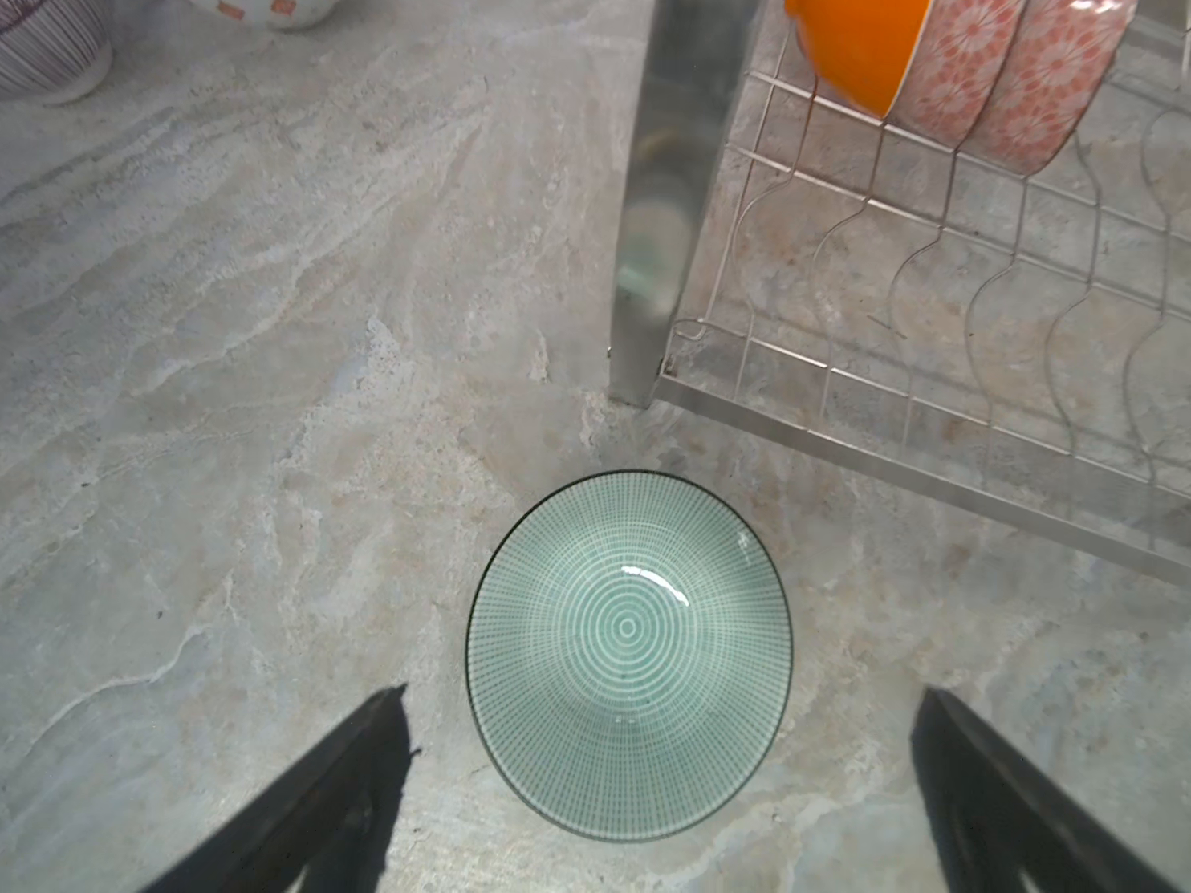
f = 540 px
> Robot gripper fingers open to 0.07 meters: is the green dotted bowl @ (x=627, y=647) too wide to fit between them? Yes or no?
Yes.
> To get the green dotted bowl @ (x=627, y=647) to the rack @ (x=1114, y=349), which way does it have to go in the frame: down or up?
Up.
> Answer right or left: where is the rack @ (x=1114, y=349) relative to the green dotted bowl @ (x=627, y=647) in the photo?
Right.
